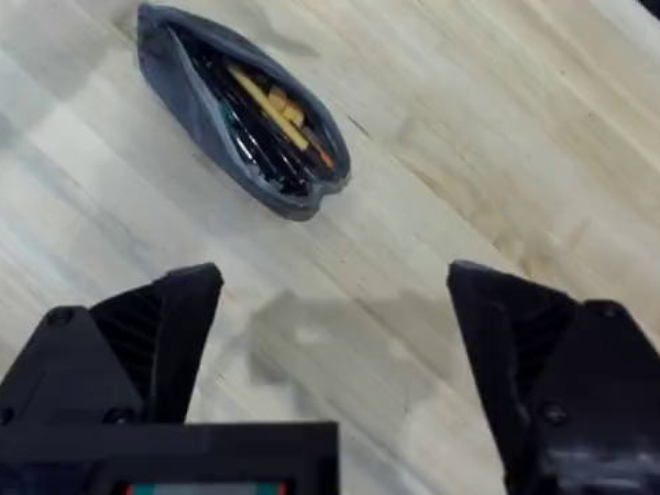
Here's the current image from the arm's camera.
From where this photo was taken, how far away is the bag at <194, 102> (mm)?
442 millimeters

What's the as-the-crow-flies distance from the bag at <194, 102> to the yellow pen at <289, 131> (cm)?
8.7 centimeters

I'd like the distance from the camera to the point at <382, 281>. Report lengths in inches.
19.6 inches

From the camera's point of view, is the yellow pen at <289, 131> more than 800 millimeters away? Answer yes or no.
no

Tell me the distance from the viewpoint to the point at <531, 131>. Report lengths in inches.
20.6 inches

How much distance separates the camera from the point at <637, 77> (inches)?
21.1 inches

